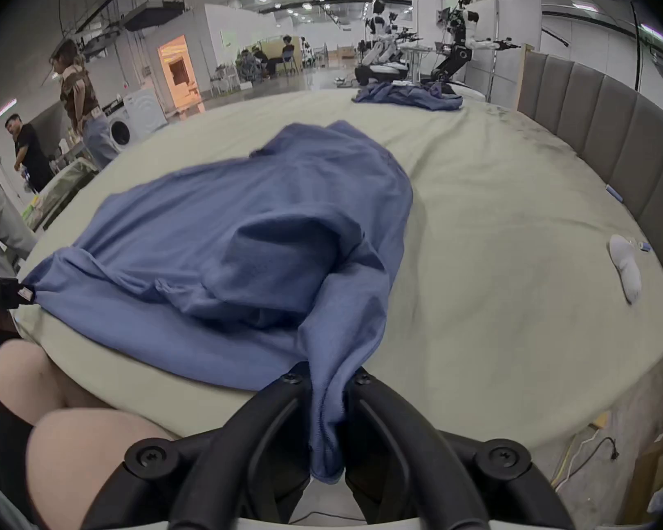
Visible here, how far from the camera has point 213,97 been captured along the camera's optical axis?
4.701 m

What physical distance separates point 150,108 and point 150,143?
7.440 ft

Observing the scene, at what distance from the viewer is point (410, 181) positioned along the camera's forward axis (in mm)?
292

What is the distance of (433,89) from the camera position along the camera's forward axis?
59.4 centimetres

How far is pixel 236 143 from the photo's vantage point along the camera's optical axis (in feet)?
1.465

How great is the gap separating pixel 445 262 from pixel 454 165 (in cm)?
21.7

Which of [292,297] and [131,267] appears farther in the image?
[131,267]

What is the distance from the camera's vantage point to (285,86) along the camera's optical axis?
387.8 centimetres

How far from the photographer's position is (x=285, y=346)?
14.9 centimetres

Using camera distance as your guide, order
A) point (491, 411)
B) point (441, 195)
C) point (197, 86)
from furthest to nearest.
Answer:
point (197, 86) → point (441, 195) → point (491, 411)

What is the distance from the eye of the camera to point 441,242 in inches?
8.67

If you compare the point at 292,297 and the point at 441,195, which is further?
the point at 441,195

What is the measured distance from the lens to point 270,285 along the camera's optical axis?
0.492 ft

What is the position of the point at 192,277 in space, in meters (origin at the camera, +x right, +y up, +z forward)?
(-0.130, -0.011, 0.193)

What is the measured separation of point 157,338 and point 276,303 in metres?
0.118

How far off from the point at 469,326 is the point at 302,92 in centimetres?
102.4

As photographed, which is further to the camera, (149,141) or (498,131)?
(149,141)

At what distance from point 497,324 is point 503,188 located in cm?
24.1

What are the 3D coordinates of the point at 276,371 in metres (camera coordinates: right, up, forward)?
(-0.035, -0.069, 0.139)

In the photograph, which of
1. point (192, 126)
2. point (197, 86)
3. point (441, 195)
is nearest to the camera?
point (441, 195)

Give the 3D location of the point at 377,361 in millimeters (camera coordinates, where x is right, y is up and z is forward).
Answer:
(33, -68, 154)

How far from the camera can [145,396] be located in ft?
0.440

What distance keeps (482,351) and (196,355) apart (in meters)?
0.223
